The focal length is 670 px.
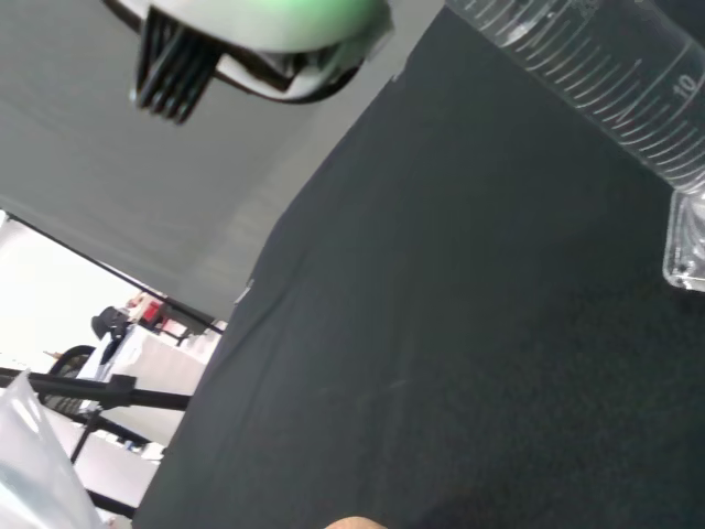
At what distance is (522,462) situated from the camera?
0.642 ft

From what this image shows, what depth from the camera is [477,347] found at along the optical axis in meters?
0.26

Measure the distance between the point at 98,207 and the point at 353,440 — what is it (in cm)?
122.6

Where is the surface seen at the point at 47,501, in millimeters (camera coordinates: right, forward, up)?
(-69, 152, -53)

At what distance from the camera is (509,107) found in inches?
14.94

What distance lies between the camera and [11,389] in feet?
0.49

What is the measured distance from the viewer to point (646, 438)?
0.529 ft

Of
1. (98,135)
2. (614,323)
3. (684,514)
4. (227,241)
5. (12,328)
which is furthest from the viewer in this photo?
(12,328)

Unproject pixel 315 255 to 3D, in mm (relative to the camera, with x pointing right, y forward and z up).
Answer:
(-37, 615, 10)

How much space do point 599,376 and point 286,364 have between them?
1.063 ft

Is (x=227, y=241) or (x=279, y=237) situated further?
(x=227, y=241)

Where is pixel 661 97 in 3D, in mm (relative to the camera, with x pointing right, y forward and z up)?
(66, 146, 36)

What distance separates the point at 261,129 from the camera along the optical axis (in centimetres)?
120.0

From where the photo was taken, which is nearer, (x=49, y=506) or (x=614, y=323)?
(x=49, y=506)

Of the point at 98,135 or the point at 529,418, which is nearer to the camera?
the point at 529,418

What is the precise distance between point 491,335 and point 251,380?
1.114 ft

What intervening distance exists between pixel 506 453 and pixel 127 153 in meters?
1.20

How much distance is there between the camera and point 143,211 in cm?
137.8

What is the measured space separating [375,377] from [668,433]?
183 mm

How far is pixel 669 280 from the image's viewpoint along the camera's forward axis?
18.1 cm

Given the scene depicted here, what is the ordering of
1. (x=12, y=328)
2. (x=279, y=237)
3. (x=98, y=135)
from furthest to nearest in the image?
1. (x=12, y=328)
2. (x=98, y=135)
3. (x=279, y=237)

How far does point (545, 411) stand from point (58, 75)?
3.865ft

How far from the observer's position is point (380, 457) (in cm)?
27.5
